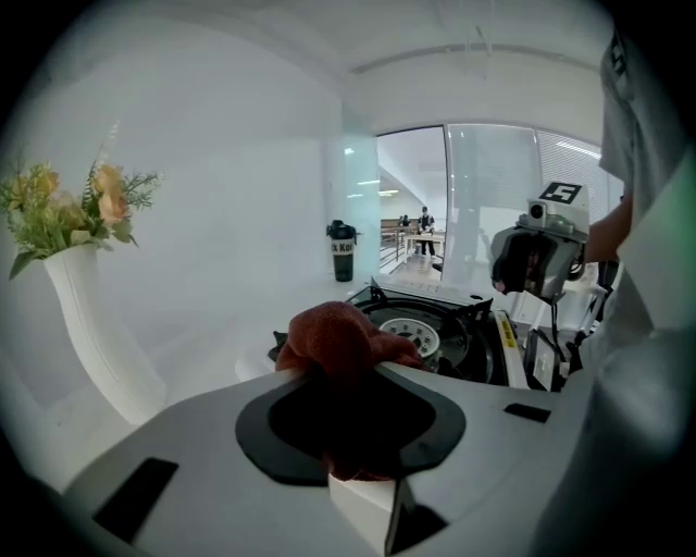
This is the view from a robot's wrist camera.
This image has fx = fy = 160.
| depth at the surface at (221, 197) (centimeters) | 65.1 |
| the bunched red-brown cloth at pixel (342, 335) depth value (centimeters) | 9.3 |
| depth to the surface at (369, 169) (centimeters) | 170.2 |
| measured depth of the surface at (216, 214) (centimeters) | 65.4 |
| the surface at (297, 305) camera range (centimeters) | 44.8 |
